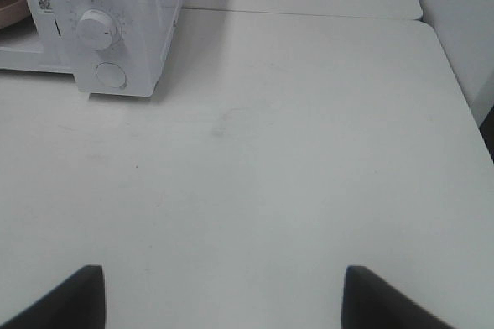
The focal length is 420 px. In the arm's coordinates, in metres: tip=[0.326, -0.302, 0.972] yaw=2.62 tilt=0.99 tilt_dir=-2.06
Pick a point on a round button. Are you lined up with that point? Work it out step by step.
Round button: pixel (96, 27)
Spot straight below the gripper: below the picture
Error right in the picture ≈ -0.133 m
Error up in the picture ≈ 0.339 m
Picture right, in the arm's axes = (cos(yaw), sin(yaw)) = (cos(2.62), sin(2.62)) = (-0.867, 0.498)
Picture up, in the arm's axes = (-sin(yaw), cos(yaw)) = (-0.498, -0.867)
Move = error right * picture right + error up * picture up = -0.133 * (-0.867, 0.498) + 0.339 * (-0.498, -0.867) = (-0.054, -0.360) m
Goal = tip + move = (0.326, -0.302) + (-0.054, -0.360) = (0.272, -0.662) m
Length of the move = sqrt((-0.054)^2 + (-0.360)^2) = 0.364 m
Lined up (within 0.02 m)? 0.364 >= 0.02, so no
